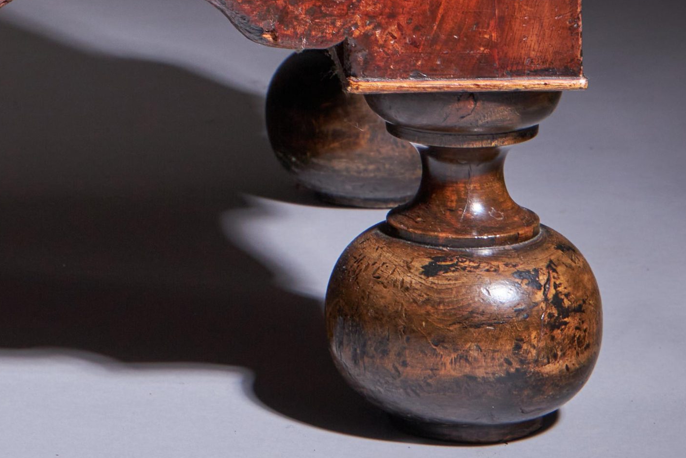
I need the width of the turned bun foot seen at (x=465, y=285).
~0.13 m
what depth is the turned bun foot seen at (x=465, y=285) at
~1.29 m
